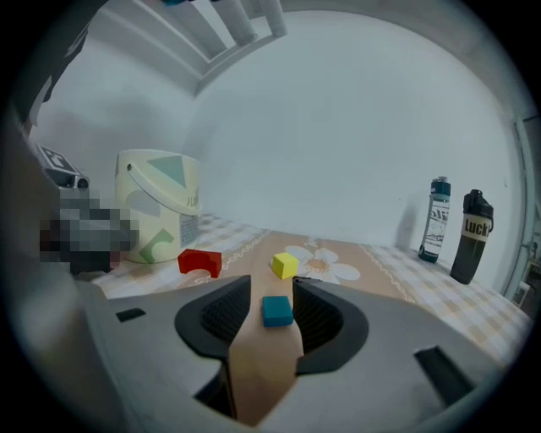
Looking through the camera, the surface at column 385, row 267 is about 8.9 inches away.
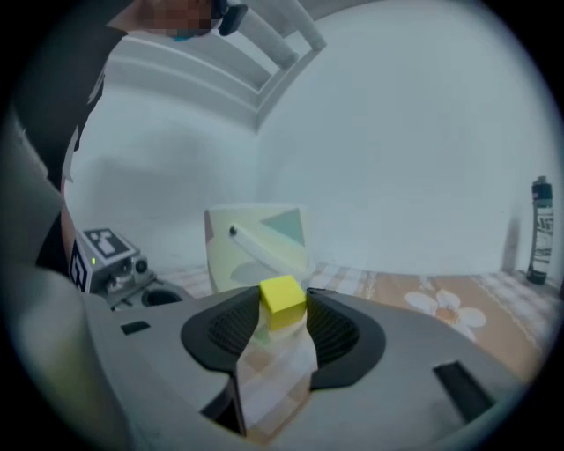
Looking through the camera, the surface at column 256, row 294 is about 4.1 inches away.
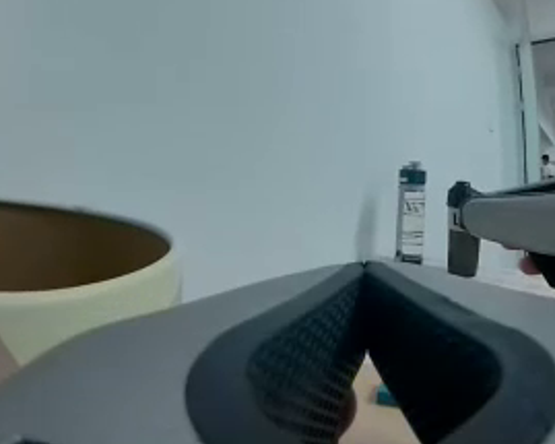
Looking through the camera, the surface at column 118, row 15 is about 15.4 inches away.
